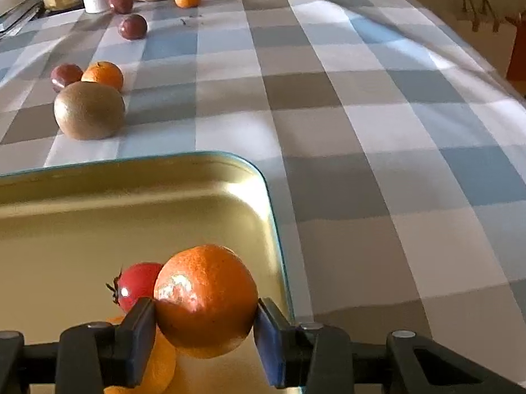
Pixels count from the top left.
1. A robot computes the horizontal offset from the brownish egg-shaped fruit located at (x=88, y=108) to the orange located at (x=206, y=294) in image pixels, with x increasing rightward. Is that offset positive or negative?
positive
2. Nudge the brownish egg-shaped fruit located at (x=88, y=108) a little leftward in the picture: are the orange located at (x=206, y=294) and the brownish egg-shaped fruit located at (x=88, y=108) then further apart or closer together?
further apart
3. In a depth map where nearer surfaces are rendered brighter, which of the brownish egg-shaped fruit located at (x=88, y=108) or the red fruit located at (x=134, y=283) would appear darker?
the brownish egg-shaped fruit
